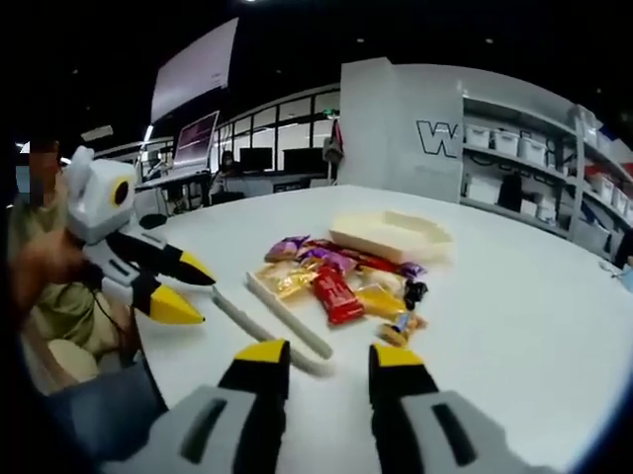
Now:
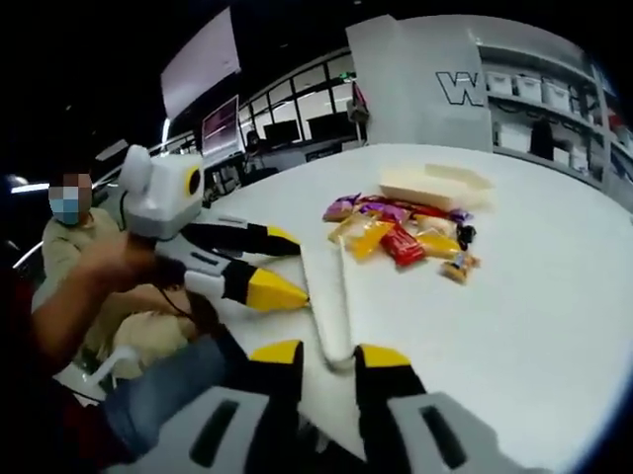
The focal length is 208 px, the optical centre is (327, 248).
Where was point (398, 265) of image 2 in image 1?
[330, 321]
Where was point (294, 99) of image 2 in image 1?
[276, 127]
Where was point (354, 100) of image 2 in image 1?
[332, 138]
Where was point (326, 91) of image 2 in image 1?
[308, 124]
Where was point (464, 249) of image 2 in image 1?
[410, 308]
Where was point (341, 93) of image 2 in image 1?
[321, 129]
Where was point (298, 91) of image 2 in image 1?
[281, 119]
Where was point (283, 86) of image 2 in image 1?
[269, 111]
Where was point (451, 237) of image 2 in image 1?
[397, 295]
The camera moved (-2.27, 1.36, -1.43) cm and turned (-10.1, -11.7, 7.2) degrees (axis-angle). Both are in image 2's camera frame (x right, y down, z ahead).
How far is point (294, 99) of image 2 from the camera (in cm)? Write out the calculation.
Match in image 1: (276, 127)
Lens distortion: too large to triangulate
Depth by eye ≈ 334.3 cm
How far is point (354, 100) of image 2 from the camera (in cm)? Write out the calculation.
Match in image 1: (332, 138)
Lens distortion: too large to triangulate
Depth by eye ≈ 208.2 cm
